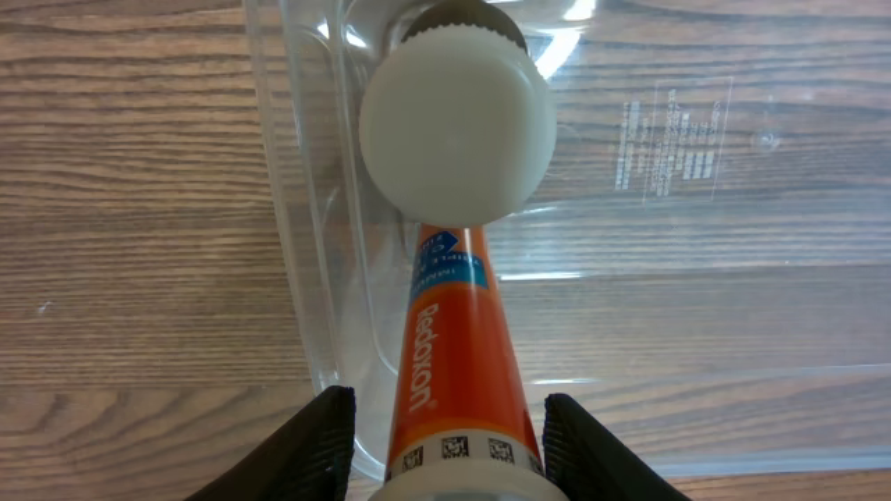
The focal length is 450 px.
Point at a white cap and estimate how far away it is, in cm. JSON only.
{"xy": [460, 117], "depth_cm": 6.1}
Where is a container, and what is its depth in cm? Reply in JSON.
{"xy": [691, 252], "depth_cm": 19.8}
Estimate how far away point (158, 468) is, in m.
0.237
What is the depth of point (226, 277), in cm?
19.8
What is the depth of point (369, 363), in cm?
21.5
